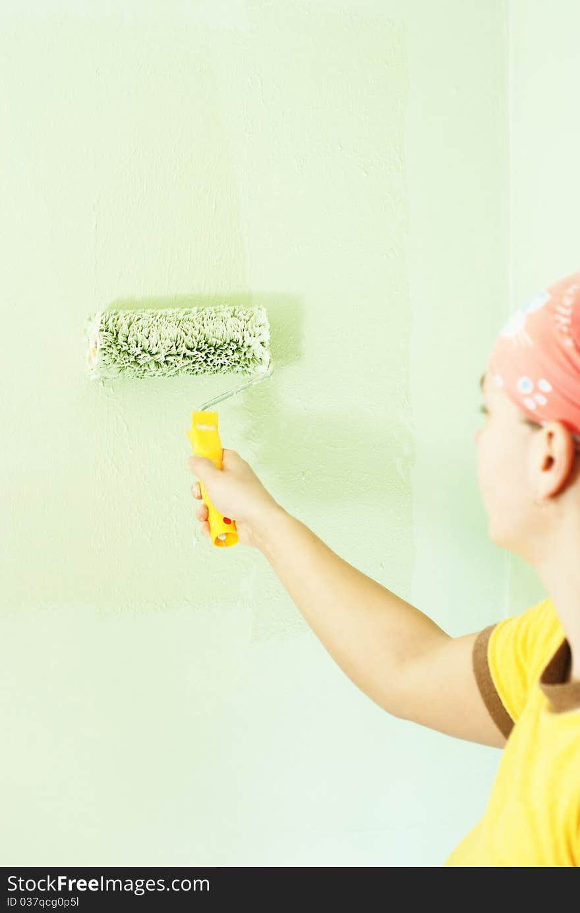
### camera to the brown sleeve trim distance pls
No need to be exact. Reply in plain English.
About 1.0 m from the camera.

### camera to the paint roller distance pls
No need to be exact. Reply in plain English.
About 1.2 m from the camera.

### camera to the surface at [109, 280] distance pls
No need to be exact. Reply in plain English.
About 1.2 m from the camera.

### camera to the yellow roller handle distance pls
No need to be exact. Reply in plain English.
About 1.2 m from the camera.

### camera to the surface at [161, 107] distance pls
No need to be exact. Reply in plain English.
About 1.2 m from the camera.

